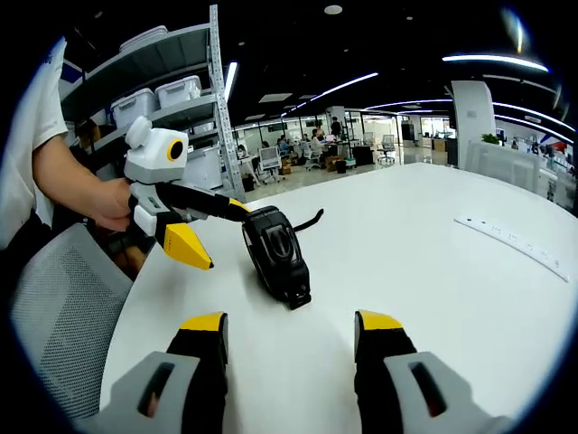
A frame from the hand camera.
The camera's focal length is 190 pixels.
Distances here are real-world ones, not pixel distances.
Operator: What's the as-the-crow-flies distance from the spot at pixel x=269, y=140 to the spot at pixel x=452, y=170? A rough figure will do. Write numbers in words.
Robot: five thousand four hundred twenty-two millimetres
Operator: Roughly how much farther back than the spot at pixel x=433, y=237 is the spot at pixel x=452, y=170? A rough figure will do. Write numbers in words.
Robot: three hundred sixty-five millimetres
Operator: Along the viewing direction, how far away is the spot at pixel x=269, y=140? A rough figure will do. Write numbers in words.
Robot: five thousand three hundred thirty-eight millimetres
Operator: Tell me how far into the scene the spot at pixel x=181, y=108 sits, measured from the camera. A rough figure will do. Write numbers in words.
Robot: seven hundred fourteen millimetres
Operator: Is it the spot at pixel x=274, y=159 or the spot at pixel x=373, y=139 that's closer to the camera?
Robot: the spot at pixel x=274, y=159
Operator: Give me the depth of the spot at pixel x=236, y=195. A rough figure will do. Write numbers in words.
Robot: nine hundred eighty-six millimetres
